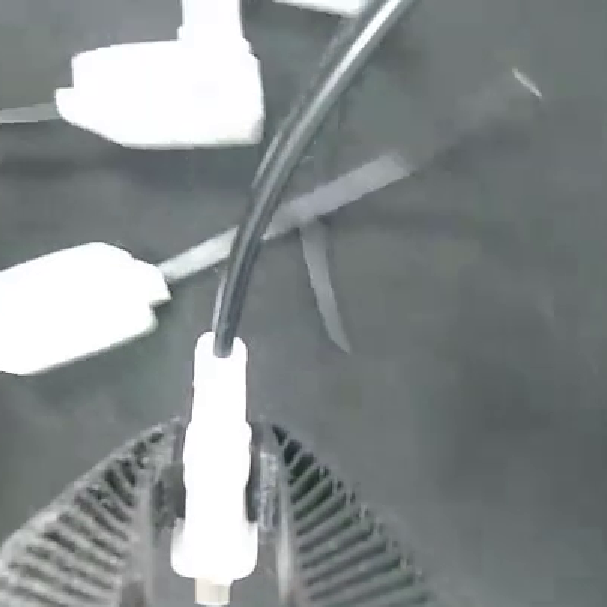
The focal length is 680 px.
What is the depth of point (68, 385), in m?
0.237
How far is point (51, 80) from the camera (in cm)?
23.6
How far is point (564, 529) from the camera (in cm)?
23.4
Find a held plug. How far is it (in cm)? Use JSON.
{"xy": [218, 519], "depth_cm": 11.9}
